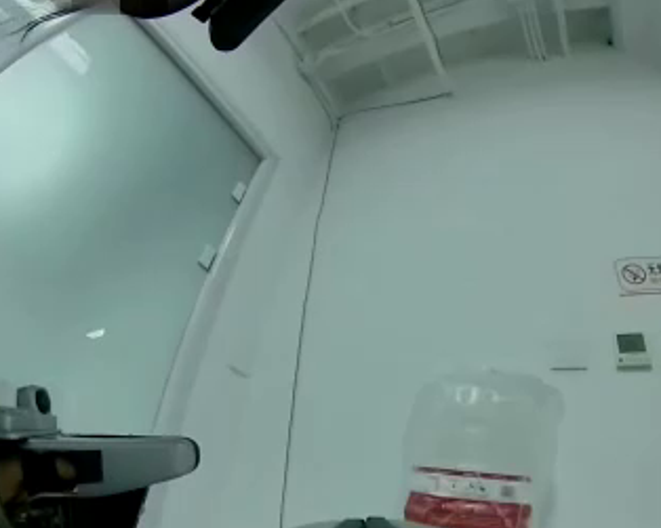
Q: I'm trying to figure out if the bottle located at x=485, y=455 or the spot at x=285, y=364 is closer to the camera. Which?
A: bottle located at x=485, y=455
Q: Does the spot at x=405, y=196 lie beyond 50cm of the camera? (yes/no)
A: yes
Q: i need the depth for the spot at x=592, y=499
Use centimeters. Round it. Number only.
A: 40
